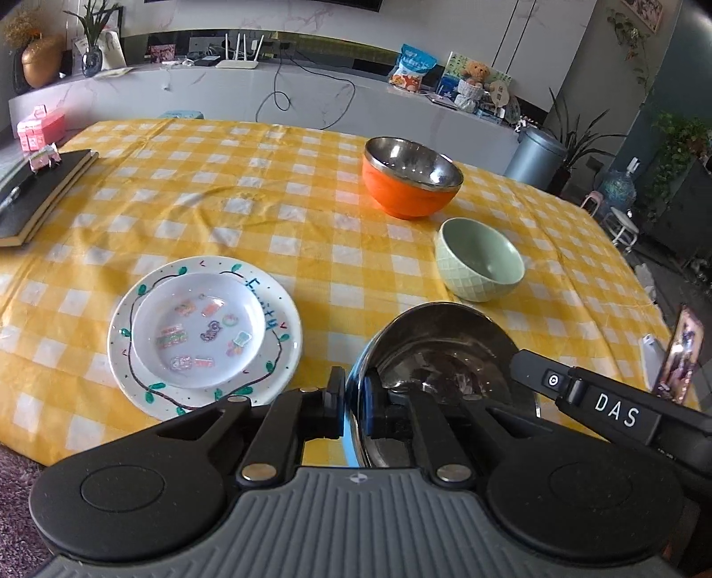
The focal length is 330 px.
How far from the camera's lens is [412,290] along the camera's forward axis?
30.9cm

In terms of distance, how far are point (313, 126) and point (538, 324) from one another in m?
1.388

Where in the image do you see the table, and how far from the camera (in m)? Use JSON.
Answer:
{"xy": [267, 214], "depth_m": 0.334}

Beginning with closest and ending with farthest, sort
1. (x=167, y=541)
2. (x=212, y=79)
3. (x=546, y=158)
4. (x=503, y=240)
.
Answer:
(x=167, y=541), (x=503, y=240), (x=212, y=79), (x=546, y=158)

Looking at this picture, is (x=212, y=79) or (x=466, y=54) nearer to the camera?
(x=212, y=79)

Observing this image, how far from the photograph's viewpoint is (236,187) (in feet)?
1.160

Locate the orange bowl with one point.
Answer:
[412,178]

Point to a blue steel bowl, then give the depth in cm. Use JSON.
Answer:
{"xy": [441, 356], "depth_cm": 18.4}

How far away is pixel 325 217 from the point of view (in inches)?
13.90

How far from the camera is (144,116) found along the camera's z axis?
118.8 centimetres

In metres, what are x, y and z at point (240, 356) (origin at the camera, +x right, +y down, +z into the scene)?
(-0.076, 0.039, 0.204)

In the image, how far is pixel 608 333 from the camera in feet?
1.157

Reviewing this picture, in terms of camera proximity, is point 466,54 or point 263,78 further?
point 466,54

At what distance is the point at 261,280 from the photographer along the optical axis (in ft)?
0.814

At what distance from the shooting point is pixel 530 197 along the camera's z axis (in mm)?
571

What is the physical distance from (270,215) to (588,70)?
2.153 meters

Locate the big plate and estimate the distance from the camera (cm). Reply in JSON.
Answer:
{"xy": [285, 351], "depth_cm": 21.6}

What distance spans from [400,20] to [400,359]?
5.567 feet

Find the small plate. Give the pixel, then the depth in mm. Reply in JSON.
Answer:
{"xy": [200, 334], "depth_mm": 207}

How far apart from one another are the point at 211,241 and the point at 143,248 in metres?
0.069

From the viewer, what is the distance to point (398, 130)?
4.635 ft

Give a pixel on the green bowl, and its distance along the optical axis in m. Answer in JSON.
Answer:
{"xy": [481, 262], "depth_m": 0.339}

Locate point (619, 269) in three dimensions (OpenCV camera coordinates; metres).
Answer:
(0.510, -0.054, 0.496)
